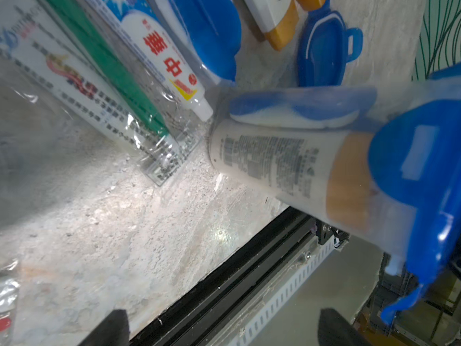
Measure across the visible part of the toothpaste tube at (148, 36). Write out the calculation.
Physical size ≈ 2.1 cm
Edges: (133, 51), (161, 25)
Size in pixels = √((161 − 133)² + (51 − 25)²) = 38 px
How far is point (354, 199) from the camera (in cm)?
10.0
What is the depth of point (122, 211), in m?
0.155
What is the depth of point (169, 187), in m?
0.172
